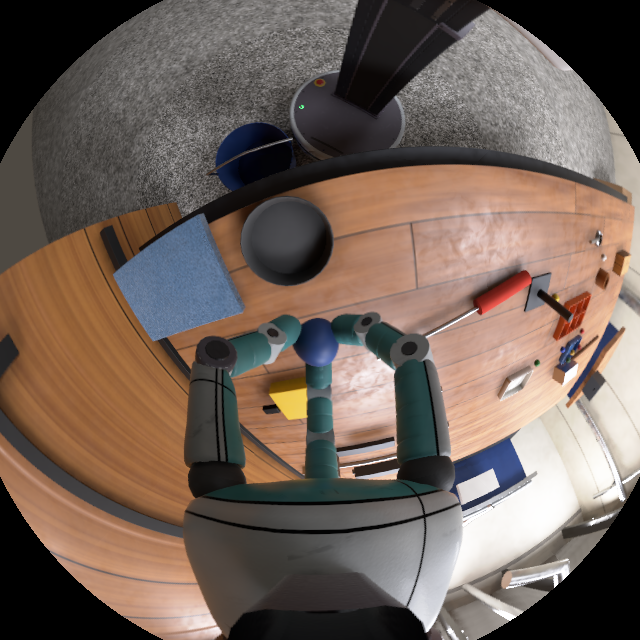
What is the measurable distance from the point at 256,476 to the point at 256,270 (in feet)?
4.66

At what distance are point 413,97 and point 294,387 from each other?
1530mm

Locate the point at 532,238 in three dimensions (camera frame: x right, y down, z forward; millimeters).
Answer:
(467, -179, 280)

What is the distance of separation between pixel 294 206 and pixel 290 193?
0.02 m

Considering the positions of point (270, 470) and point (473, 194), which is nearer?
point (473, 194)

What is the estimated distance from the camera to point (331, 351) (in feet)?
0.34

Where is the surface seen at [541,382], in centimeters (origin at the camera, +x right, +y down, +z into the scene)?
(109.4, 30.9, 61.9)

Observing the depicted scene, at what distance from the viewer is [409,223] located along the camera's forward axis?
0.955 feet

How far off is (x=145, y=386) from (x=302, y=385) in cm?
67.7

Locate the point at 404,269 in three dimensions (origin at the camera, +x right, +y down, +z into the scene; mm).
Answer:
(142, -85, 334)

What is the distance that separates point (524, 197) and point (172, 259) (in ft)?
2.20

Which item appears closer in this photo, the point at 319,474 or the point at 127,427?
the point at 319,474

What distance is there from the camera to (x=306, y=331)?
4.15 inches

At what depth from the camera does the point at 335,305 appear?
0.37 metres

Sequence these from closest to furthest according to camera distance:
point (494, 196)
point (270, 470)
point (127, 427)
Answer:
point (494, 196) → point (127, 427) → point (270, 470)

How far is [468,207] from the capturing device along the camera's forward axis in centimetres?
26.7

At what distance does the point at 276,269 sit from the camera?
1.074 ft

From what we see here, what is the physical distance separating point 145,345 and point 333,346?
92.0cm

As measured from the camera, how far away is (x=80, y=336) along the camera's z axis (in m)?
0.37

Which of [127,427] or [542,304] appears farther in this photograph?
[127,427]

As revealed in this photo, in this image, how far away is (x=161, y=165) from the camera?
2.670 ft

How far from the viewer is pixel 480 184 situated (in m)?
0.24

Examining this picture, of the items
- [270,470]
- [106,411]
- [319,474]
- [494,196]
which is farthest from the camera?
[270,470]
